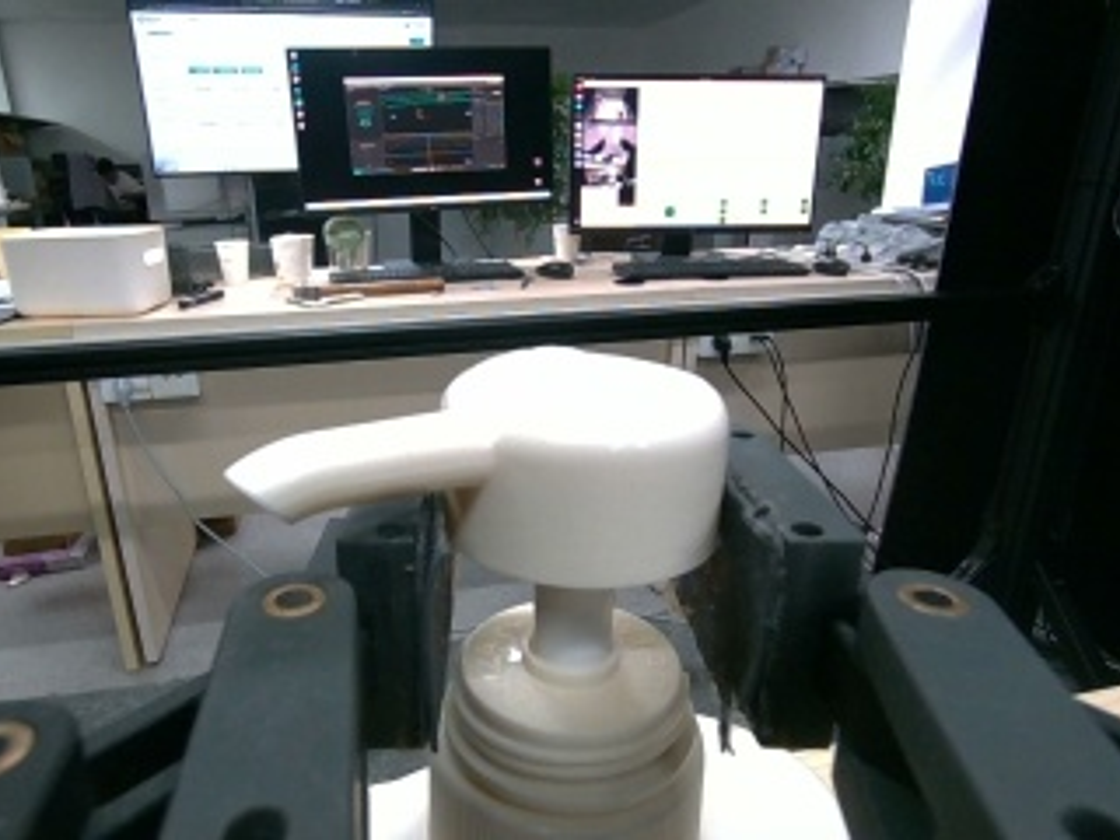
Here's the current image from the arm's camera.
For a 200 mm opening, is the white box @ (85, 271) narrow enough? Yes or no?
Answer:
yes
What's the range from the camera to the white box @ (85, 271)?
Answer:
136 cm from the camera.
